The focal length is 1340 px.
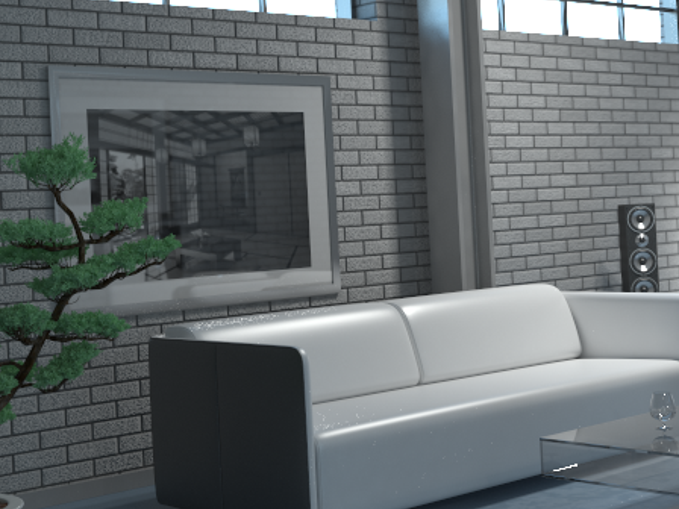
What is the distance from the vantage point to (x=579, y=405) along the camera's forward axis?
5.25 m

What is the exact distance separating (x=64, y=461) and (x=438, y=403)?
1535mm

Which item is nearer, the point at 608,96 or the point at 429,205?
the point at 429,205

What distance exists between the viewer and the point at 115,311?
544 centimetres

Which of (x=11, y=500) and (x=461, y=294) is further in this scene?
(x=461, y=294)

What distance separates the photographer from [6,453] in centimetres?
514

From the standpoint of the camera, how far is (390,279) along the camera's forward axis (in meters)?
6.51

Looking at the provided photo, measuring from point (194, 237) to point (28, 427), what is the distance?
1076mm

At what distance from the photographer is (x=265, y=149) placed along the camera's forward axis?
5.98 meters

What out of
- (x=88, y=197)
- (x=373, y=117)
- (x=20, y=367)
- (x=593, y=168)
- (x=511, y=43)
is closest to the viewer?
(x=20, y=367)

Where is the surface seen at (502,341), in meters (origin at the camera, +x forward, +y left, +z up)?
(5.83, -0.70, -0.37)

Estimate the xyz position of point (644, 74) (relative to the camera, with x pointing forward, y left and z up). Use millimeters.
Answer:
(7939, -1806, 1064)

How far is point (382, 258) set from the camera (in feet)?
21.2

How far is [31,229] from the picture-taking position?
384cm

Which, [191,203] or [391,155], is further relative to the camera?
[391,155]

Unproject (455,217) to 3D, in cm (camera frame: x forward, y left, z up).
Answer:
(642, -55, 18)

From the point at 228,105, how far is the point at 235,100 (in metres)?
0.05

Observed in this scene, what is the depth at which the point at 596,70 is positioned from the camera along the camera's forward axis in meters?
7.63

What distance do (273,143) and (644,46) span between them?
2955 millimetres

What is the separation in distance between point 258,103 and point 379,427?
6.38 feet

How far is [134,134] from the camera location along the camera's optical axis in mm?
5511

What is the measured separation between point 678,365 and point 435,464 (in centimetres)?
152

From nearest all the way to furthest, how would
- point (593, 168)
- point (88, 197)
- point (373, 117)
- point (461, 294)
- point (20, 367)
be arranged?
point (20, 367)
point (88, 197)
point (461, 294)
point (373, 117)
point (593, 168)
